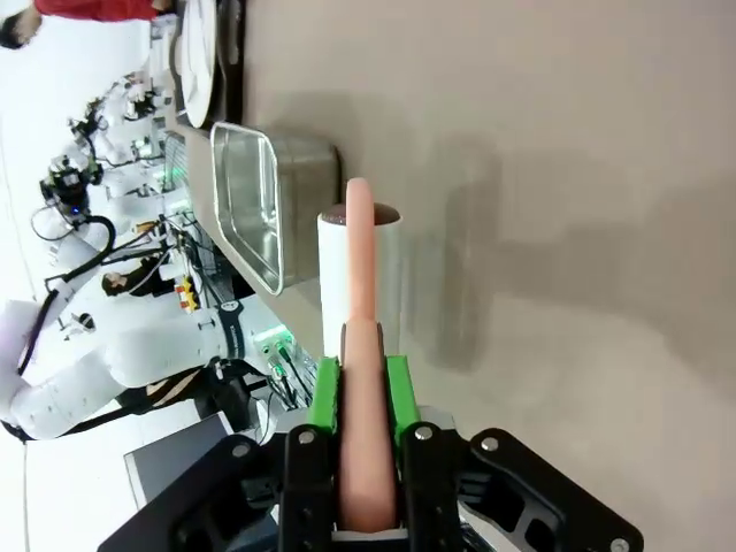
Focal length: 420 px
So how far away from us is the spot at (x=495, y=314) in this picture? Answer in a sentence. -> The distance from the camera to the spot at (x=495, y=314) is 8.3 inches.
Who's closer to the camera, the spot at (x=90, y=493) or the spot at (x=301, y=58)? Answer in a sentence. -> Looking at the spot at (x=90, y=493) and the spot at (x=301, y=58), the camera sits closer to the spot at (x=301, y=58).
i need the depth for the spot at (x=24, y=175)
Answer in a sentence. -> The scene depth at the spot at (x=24, y=175) is 127.2 inches.
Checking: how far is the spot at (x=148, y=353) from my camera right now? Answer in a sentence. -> Measured from the camera, the spot at (x=148, y=353) is 28.0 inches away.
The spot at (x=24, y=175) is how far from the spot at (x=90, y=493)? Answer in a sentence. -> Taking depth into account, the spot at (x=90, y=493) and the spot at (x=24, y=175) are 128.0 inches apart.
